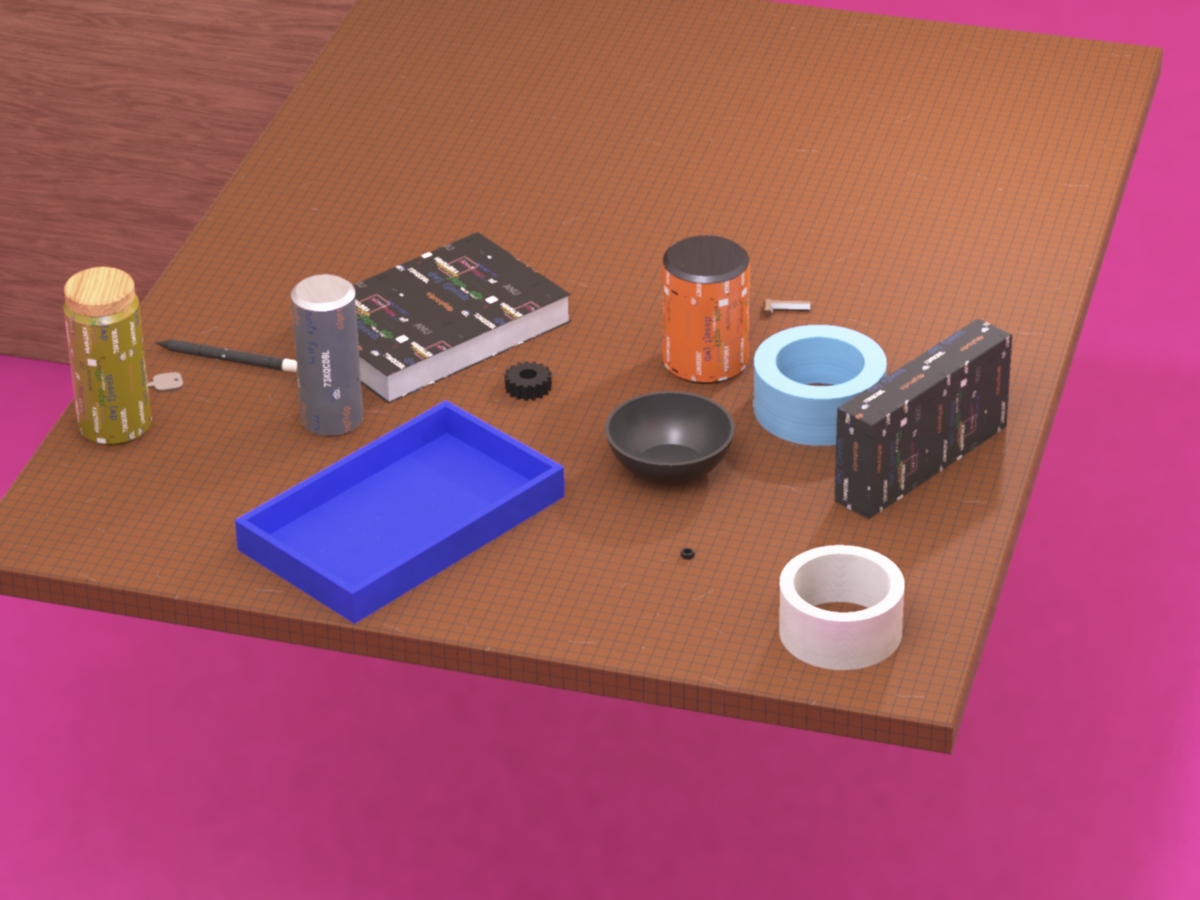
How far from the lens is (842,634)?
2.671 metres

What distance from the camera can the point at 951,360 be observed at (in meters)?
2.867

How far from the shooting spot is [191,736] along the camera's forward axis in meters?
3.627

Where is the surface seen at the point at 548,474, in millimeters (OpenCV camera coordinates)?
(-42, 20, 2856)

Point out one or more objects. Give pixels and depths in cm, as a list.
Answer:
- tray (399, 510): 286.4 cm
- gear (528, 381): 299.4 cm

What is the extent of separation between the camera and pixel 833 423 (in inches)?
115.08

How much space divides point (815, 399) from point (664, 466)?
15.2 cm

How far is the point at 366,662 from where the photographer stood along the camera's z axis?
372.3 centimetres

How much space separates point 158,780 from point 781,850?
64.3cm

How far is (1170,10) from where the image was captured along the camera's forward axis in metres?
4.885

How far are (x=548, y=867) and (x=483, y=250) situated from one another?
673mm

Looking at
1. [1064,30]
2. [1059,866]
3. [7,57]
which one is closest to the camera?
[1059,866]

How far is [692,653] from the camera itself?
2710 mm

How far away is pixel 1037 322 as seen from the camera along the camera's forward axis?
10.119ft

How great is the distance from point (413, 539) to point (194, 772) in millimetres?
836

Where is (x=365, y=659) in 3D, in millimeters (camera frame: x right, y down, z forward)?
(-250, 224, 3727)

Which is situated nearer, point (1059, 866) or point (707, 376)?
point (707, 376)

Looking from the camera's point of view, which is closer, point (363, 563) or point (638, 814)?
point (363, 563)
